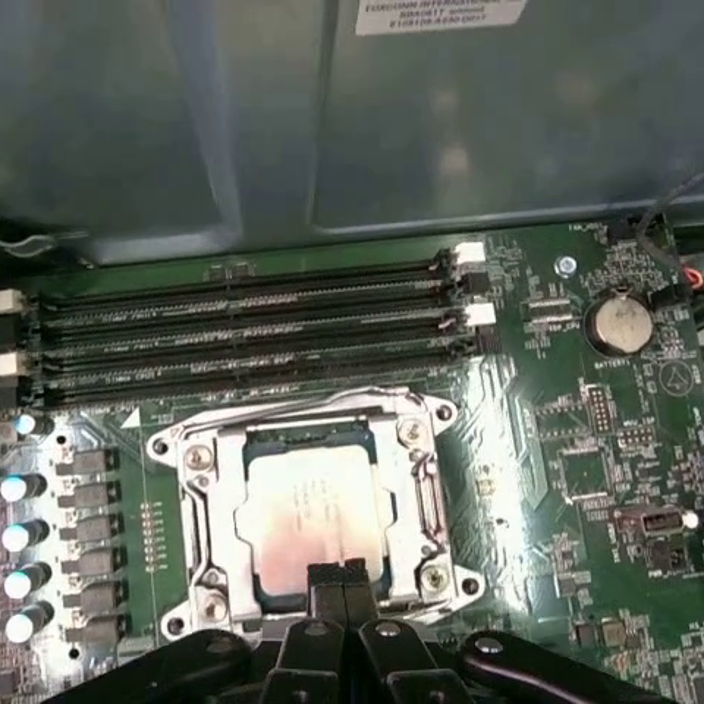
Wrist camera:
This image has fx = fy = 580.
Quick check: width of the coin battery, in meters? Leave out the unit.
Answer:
0.024
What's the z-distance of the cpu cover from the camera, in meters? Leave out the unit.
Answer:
0.181
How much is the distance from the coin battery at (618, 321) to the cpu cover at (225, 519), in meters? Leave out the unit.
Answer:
0.147
